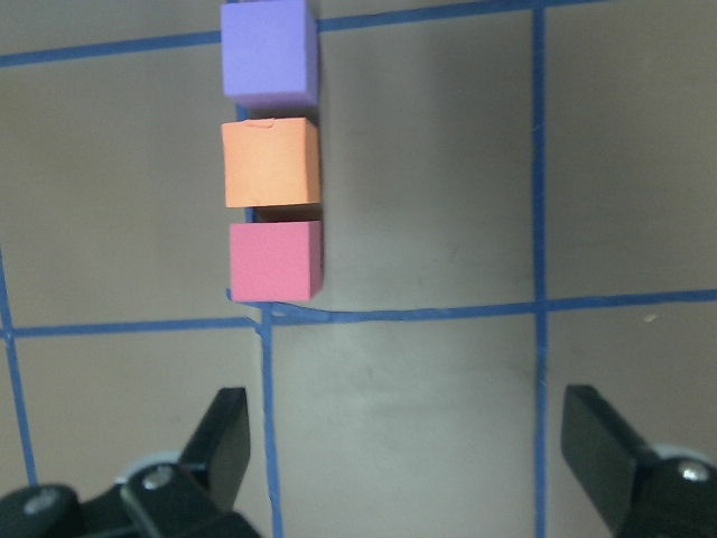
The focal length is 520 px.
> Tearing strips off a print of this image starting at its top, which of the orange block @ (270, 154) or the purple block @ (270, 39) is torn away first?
the purple block
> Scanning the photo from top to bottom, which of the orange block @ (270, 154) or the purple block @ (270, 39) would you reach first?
the purple block
